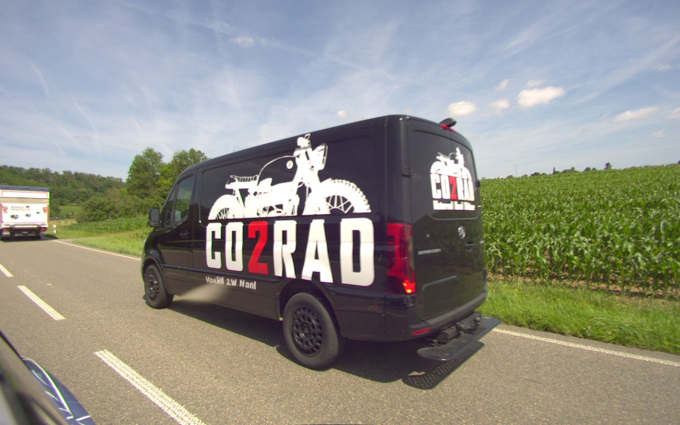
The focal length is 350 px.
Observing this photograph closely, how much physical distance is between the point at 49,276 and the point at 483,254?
11247 millimetres

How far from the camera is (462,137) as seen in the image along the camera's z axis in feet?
8.26

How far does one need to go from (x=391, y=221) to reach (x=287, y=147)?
1.53 m

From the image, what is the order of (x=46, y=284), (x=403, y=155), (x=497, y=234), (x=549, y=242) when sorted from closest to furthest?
(x=549, y=242)
(x=497, y=234)
(x=403, y=155)
(x=46, y=284)

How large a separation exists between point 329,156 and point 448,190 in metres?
1.23

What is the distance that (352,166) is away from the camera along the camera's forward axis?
318cm

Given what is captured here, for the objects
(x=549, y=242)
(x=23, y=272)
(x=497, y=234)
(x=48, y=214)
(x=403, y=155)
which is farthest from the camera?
(x=48, y=214)

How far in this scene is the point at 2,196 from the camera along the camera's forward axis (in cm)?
2189

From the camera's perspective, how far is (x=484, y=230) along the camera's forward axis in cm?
231

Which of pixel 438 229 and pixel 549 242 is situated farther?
pixel 438 229

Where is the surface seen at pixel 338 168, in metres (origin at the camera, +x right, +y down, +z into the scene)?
(0.03, -0.38, 3.22)

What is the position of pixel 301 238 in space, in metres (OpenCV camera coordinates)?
(-0.33, 0.26, 3.48)

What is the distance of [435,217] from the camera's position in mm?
2615

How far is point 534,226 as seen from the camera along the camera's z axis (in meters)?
2.16

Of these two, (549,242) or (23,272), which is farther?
(23,272)

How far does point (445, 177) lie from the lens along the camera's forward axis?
8.52ft

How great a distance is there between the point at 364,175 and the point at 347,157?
0.25 meters

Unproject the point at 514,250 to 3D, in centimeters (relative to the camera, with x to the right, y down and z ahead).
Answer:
(112, 24, 220)

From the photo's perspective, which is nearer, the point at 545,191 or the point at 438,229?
the point at 545,191

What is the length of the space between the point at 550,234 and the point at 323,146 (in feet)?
6.57

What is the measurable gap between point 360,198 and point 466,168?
944 mm

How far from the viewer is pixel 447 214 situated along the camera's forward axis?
250cm

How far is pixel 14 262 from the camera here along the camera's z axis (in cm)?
1260
